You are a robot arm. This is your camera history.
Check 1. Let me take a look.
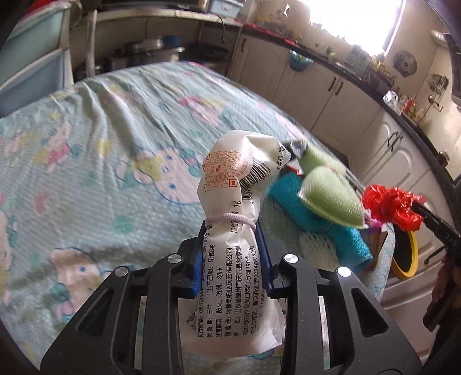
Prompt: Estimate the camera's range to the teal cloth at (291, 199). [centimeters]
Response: 19.5 centimeters

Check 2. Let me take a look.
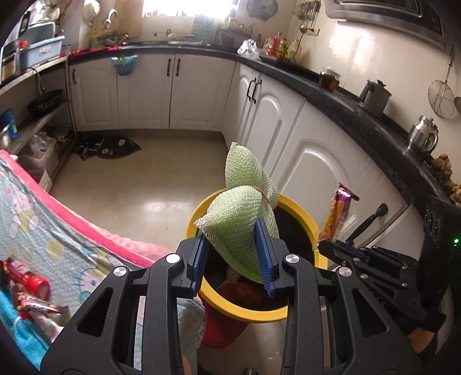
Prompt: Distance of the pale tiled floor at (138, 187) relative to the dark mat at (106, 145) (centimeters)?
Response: 54.4 centimeters

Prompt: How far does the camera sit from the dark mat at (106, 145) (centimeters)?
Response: 110.9 centimeters

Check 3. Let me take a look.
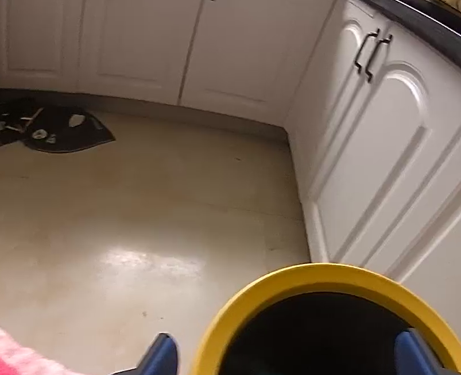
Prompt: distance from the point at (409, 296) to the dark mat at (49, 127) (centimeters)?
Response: 129.6 centimeters

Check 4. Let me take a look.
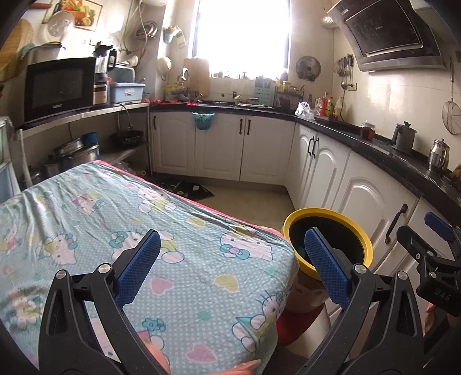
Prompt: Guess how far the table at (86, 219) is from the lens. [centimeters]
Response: 29.2 centimeters

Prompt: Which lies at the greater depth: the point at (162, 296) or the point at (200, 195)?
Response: The point at (200, 195)

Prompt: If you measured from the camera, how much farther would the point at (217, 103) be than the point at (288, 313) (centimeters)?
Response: 126.5 centimeters

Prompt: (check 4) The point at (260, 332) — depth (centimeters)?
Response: 16.3 centimeters

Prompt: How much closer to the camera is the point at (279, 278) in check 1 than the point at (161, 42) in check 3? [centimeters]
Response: 109.3 centimeters

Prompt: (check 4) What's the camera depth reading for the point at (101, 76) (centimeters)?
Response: 73.1 centimeters

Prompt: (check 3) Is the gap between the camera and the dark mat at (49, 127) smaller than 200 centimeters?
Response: Yes

